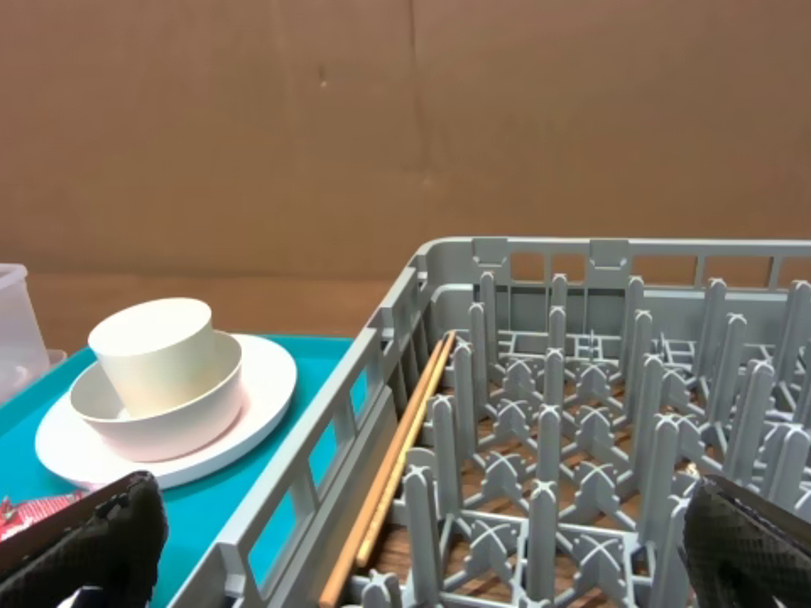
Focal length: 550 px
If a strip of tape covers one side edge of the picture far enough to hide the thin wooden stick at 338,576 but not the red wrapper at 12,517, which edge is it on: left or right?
Right.

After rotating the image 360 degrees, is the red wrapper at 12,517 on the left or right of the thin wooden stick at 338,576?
Left.

